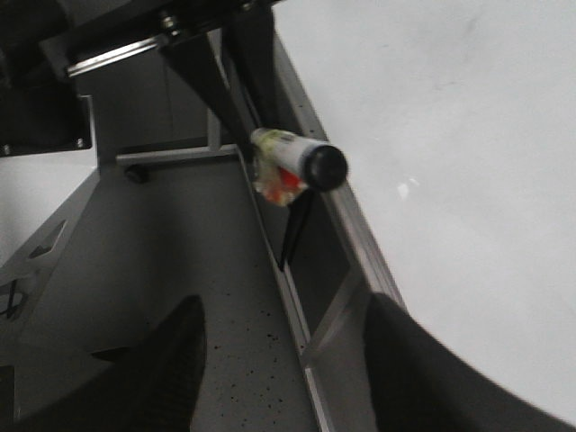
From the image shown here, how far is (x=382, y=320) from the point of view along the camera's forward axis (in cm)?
10.0

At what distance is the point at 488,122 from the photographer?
316mm

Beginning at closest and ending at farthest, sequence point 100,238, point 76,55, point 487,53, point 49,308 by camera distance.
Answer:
point 76,55 → point 487,53 → point 49,308 → point 100,238

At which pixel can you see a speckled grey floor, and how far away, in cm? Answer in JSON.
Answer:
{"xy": [180, 261], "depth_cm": 124.6}

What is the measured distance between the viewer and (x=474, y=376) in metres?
0.077

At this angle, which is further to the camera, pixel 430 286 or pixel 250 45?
pixel 430 286

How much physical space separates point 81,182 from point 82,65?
0.879 feet

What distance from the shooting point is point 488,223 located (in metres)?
0.299

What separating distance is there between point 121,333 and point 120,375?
1130 mm

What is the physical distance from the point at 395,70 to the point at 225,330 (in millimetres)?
913

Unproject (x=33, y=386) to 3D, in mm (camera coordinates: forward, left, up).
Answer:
(517, 300, -209)

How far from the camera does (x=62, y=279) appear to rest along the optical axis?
3.871 feet

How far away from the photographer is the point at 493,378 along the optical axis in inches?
10.80

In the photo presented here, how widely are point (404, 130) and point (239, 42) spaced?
18.7cm

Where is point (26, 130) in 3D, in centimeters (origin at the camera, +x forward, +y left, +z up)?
(42.7, 25.4, 7.3)

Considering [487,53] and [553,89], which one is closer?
[553,89]

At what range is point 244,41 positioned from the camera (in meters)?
0.212

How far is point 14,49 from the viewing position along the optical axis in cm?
34.5
